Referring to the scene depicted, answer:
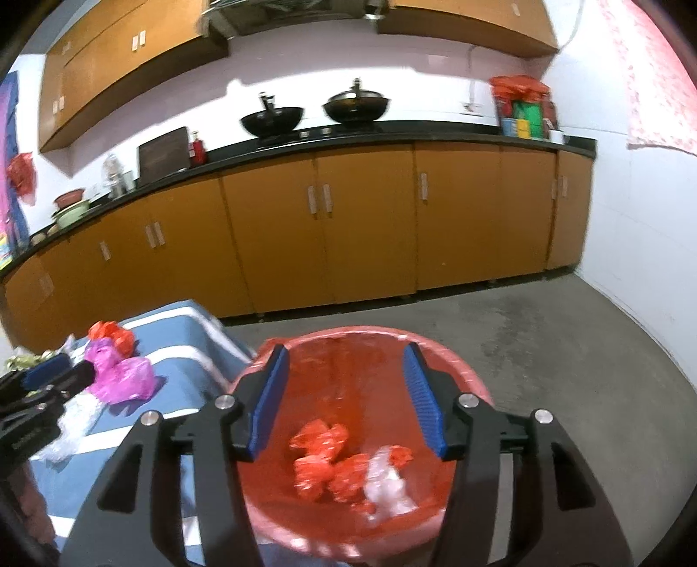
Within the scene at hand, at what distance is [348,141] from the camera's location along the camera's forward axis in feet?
2.865

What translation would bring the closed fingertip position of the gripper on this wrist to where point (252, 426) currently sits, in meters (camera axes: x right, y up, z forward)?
(-0.030, -0.007, -0.059)

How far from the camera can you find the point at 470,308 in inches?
44.99

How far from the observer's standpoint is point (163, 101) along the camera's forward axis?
1.093 m

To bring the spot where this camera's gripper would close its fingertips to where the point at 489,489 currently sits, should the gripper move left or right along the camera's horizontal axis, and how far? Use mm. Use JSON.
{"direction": "right", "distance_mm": 33}

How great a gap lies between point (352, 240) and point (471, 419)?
40.17 inches

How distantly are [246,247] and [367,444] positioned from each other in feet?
2.927

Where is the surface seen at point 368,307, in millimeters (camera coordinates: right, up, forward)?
(102, -105, 1260)

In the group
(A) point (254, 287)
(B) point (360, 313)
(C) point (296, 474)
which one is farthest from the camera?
(B) point (360, 313)

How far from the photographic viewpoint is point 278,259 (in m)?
1.079

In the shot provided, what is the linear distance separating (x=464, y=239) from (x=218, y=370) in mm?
1069

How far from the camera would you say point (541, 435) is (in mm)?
55

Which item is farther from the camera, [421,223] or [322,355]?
[421,223]

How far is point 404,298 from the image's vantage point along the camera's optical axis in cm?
128.0

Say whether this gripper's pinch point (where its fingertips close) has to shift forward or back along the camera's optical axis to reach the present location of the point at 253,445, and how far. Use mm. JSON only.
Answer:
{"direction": "back", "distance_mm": 65}

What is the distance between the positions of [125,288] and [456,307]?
169.6cm

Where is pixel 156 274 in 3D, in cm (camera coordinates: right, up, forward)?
(-91.9, 5.2, 105.2)

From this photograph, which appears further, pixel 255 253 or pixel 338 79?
pixel 338 79

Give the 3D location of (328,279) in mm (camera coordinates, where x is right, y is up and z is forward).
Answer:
(-80, 24, 1141)

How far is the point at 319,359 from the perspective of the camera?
344mm

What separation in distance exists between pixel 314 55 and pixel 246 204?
3.355 ft

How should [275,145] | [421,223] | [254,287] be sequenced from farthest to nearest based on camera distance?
[254,287] → [421,223] → [275,145]

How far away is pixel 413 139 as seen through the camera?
2.869 feet

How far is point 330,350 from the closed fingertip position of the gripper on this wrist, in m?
0.224

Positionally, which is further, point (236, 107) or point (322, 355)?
point (236, 107)

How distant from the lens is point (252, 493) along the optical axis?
0.181 m

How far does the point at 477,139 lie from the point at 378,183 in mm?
466
